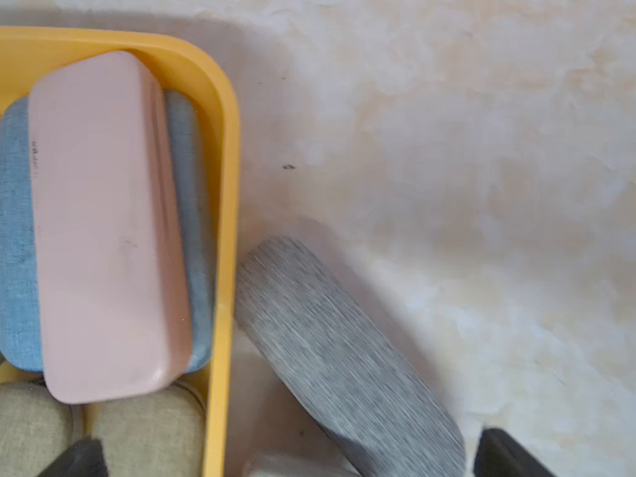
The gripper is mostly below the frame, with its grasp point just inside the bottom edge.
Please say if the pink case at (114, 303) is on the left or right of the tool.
Left.

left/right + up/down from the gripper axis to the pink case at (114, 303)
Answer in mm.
Left 88 millimetres, down 33 millimetres.

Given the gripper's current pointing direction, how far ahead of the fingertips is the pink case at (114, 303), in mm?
101 millimetres.

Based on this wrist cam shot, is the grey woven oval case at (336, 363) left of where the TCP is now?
No.

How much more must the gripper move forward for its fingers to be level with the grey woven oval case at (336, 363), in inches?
4.3 inches.

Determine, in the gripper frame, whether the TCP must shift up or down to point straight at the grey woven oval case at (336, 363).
Down.

